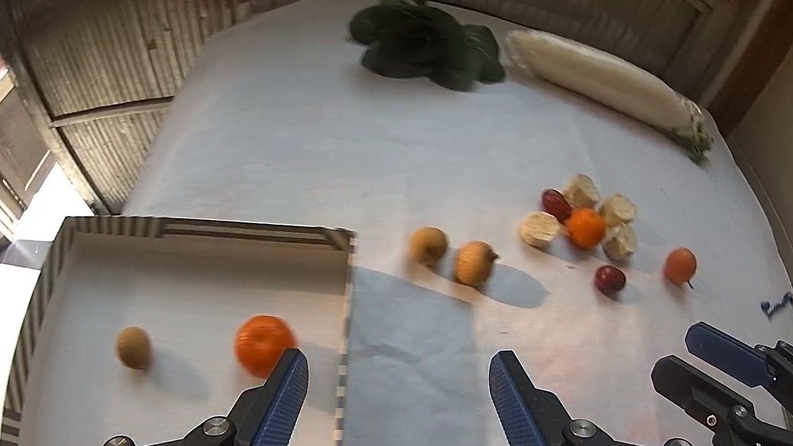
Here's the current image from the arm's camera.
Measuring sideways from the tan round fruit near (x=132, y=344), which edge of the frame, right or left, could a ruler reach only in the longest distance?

Right

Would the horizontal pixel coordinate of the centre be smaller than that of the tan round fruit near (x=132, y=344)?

No

